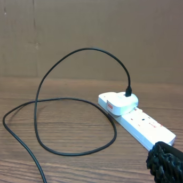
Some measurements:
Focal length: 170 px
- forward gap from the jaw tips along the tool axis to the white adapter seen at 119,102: 26 cm
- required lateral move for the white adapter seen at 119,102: Right
